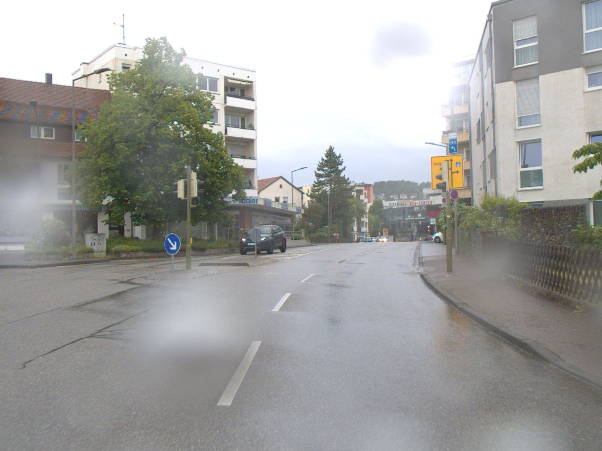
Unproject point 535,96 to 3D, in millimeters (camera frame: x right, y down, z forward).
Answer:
(11349, -5945, 30747)

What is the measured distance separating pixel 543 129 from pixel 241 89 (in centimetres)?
3961

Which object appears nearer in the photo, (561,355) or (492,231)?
(561,355)

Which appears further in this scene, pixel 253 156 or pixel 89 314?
pixel 253 156

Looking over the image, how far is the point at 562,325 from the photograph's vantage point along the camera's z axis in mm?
8769

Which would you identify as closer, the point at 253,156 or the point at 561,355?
the point at 561,355

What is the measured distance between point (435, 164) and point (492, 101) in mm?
7282

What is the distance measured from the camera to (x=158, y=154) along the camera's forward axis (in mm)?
41623

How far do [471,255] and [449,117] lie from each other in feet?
144

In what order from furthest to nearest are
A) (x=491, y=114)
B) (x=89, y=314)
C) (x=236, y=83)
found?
(x=236, y=83)
(x=491, y=114)
(x=89, y=314)

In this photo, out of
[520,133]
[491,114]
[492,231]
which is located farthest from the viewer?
[491,114]

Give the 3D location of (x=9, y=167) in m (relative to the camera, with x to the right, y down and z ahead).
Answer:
(-20.62, -3.93, 47.02)

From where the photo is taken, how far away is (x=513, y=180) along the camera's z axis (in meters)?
31.3

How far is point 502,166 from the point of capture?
31778 mm

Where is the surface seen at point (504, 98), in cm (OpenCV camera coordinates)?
(1010, -603, 3167)

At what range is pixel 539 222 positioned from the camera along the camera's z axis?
19847 mm

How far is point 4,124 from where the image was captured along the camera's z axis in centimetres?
4728

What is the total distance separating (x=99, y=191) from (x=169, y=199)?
5.93 meters

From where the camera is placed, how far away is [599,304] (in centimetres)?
934

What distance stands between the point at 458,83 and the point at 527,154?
3314 centimetres

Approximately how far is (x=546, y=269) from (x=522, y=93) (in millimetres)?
21395

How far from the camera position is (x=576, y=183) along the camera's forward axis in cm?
2929

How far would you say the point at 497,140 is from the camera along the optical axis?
106ft
